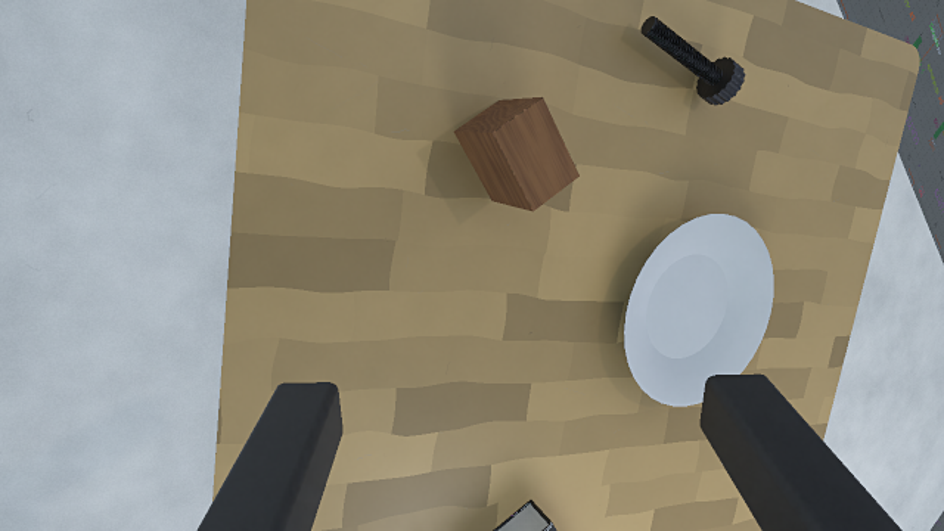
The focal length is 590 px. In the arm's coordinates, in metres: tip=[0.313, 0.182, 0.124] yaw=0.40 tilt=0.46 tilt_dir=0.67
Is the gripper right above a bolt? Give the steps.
Bolt: at (711, 77)
Where the gripper would land: (330, 244)
Offset right in the image ≈ 0.246 m
Offset up in the image ≈ 0.084 m
Image right, in the arm's axes = (cos(yaw), sin(yaw)) = (cos(0.40), sin(0.40)) = (0.921, 0.389)
Image up, in the arm's axes = (-sin(yaw), cos(yaw)) = (-0.389, 0.921)
Move = offset right · image right + offset up · image up = 0.246 · (0.921, 0.389) + 0.084 · (-0.389, 0.921) = (0.194, 0.173) m
Goal = tip + move = (0.313, 0.182) + (0.194, 0.173) = (0.507, 0.355) m
Length of the move = √(0.194² + 0.173²) = 0.260 m
Lined up (within 0.02 m)? 0.260 ≥ 0.02, so no
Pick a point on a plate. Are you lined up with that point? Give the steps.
Plate: at (698, 307)
Where the gripper would land: (330, 244)
Offset right in the image ≈ 0.265 m
Offset up in the image ≈ -0.077 m
Image right, in the arm's axes = (cos(yaw), sin(yaw)) = (cos(0.40), sin(0.40)) = (0.921, 0.389)
Image up, in the arm's axes = (-sin(yaw), cos(yaw)) = (-0.389, 0.921)
Move = offset right · image right + offset up · image up = 0.265 · (0.921, 0.389) + (-0.077) · (-0.389, 0.921) = (0.274, 0.032) m
Goal = tip + move = (0.313, 0.182) + (0.274, 0.032) = (0.587, 0.214) m
Length of the move = √(0.274² + 0.032²) = 0.276 m
Lined up (within 0.02 m)? 0.276 ≥ 0.02, so no
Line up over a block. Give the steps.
Block: at (518, 152)
Where the gripper would land: (330, 244)
Offset right in the image ≈ 0.088 m
Offset up in the image ≈ 0.045 m
Image right, in the arm's axes = (cos(yaw), sin(yaw)) = (cos(0.40), sin(0.40)) = (0.921, 0.389)
Image up, in the arm's axes = (-sin(yaw), cos(yaw)) = (-0.389, 0.921)
Move = offset right · image right + offset up · image up = 0.088 · (0.921, 0.389) + 0.045 · (-0.389, 0.921) = (0.064, 0.076) m
Goal = tip + move = (0.313, 0.182) + (0.064, 0.076) = (0.377, 0.258) m
Length of the move = √(0.064² + 0.076²) = 0.099 m
Lined up before the move (within 0.02 m)? 0.099 ≥ 0.02, so no
